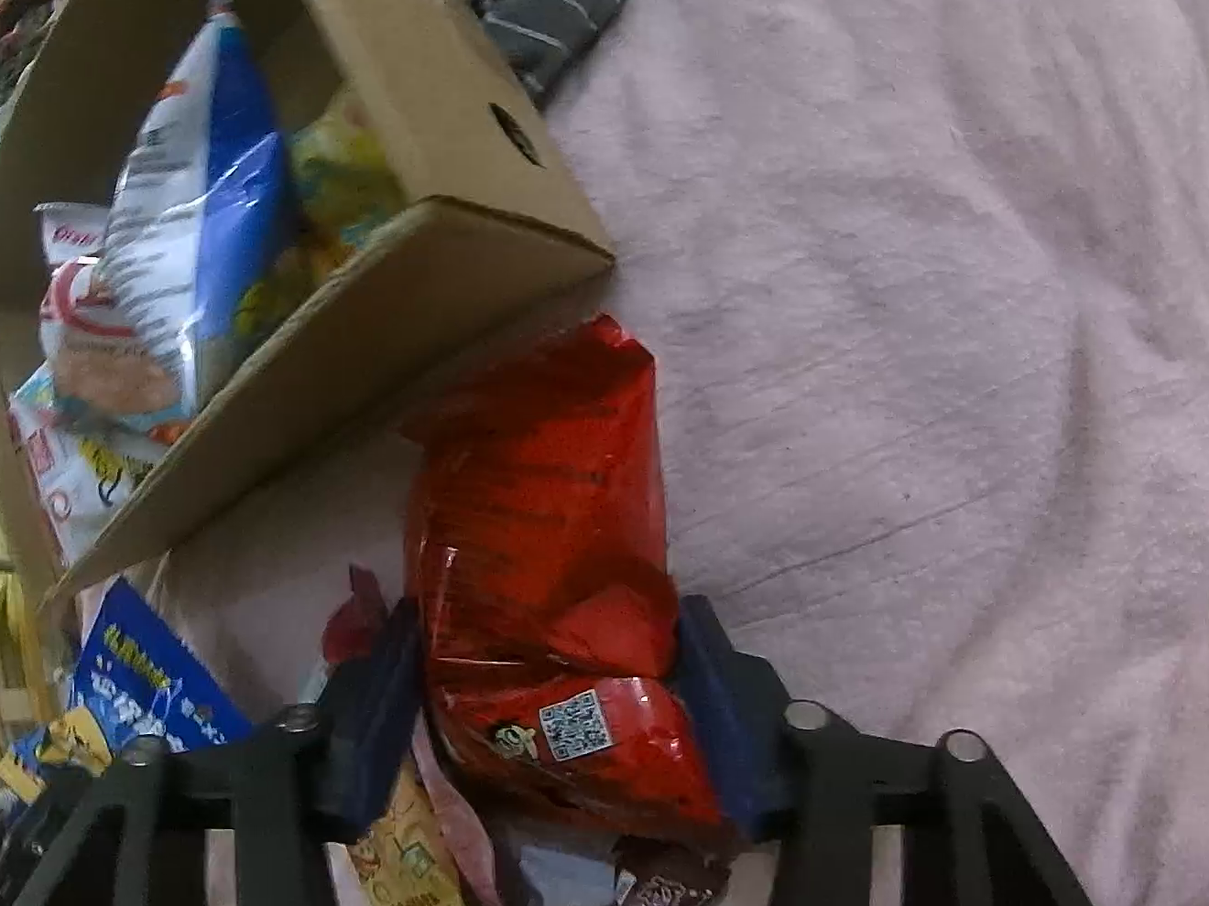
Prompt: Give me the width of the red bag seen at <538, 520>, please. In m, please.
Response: 0.044 m

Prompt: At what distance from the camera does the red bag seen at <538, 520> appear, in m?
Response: 0.087 m

